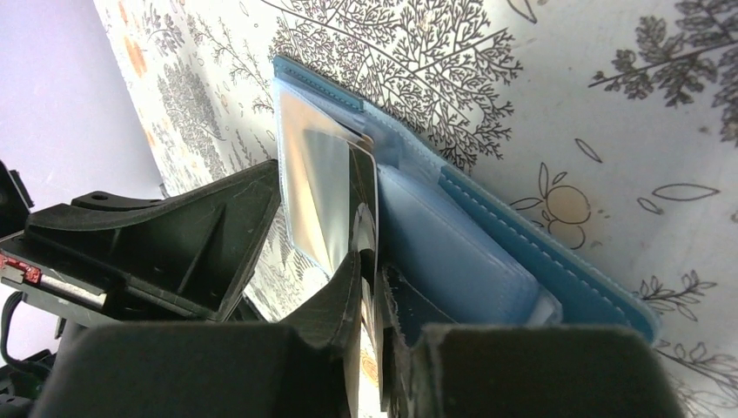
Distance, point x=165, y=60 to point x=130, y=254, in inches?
7.6 inches.
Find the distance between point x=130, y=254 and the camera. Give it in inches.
7.2 inches.
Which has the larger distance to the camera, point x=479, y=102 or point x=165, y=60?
Point x=165, y=60.
